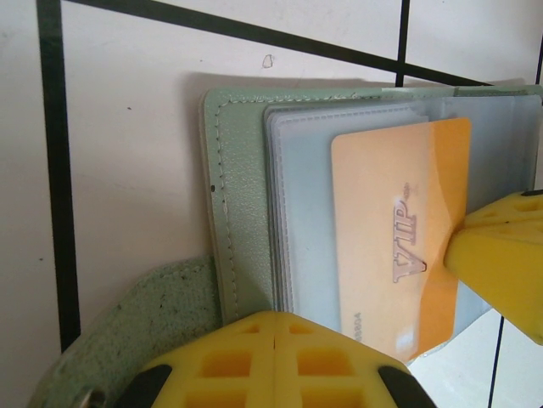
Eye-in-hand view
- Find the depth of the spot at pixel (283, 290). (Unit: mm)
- 91 mm.
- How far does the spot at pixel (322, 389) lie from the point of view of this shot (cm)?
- 5.9 cm.
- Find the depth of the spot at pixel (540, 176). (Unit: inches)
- 6.8 in.
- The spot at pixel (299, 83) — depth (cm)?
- 9.3 cm.
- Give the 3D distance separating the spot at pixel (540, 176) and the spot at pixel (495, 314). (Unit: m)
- 0.076 m.
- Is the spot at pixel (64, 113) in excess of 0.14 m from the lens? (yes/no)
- No.
